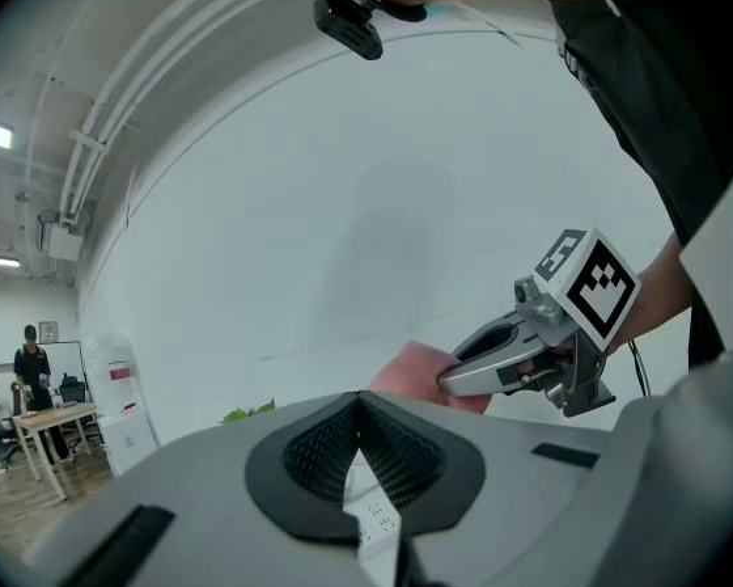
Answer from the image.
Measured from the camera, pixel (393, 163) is 46.3 cm away.
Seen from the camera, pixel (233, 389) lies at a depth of 50.2 cm.
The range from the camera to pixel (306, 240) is 48.9 cm.
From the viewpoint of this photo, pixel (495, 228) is 40.4 cm away.
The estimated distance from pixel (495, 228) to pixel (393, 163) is 29.9 cm.
